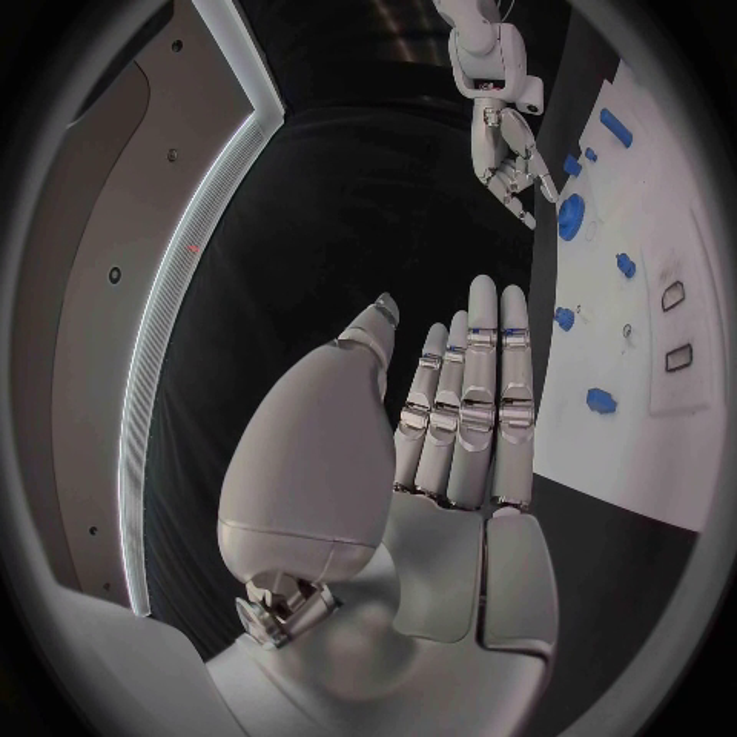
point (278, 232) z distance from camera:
0.70 m.
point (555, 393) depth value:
0.19 m.
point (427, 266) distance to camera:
0.56 m.
